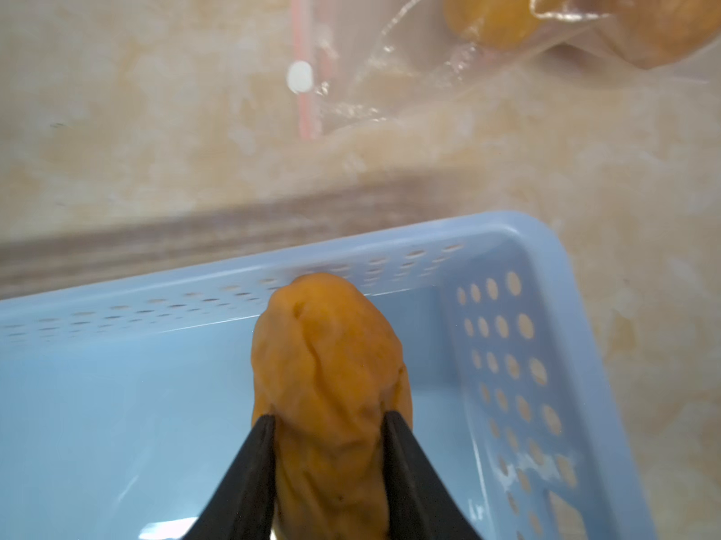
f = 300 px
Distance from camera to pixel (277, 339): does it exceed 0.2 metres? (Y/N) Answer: N
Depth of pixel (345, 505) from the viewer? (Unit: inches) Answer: 3.0 inches from the camera.
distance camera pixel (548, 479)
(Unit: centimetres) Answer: Depth: 12.0 centimetres.
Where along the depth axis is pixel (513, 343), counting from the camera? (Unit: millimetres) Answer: 126 millimetres, roughly.
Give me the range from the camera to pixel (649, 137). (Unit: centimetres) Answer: It's 20.7 centimetres away.
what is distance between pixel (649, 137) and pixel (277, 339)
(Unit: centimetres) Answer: Best guess: 25.5 centimetres.
